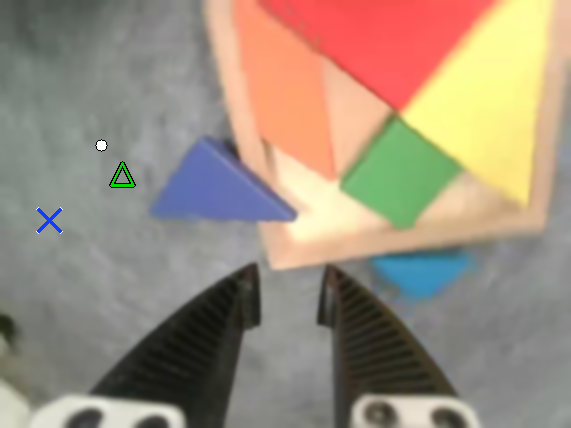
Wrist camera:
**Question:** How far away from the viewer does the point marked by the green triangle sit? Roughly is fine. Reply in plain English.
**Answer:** In camera coordinates, the point marked by the green triangle has a depth of 176 mm.

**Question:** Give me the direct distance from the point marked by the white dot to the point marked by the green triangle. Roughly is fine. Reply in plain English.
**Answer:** The 3D distance between the point marked by the white dot and the point marked by the green triangle comes to 14 mm.

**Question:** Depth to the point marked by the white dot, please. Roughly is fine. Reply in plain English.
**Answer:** The point marked by the white dot appears at a camera distance of 170 mm.

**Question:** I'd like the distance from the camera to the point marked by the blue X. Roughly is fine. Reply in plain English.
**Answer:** From where the picture was taken, the point marked by the blue X is about 187 mm away.

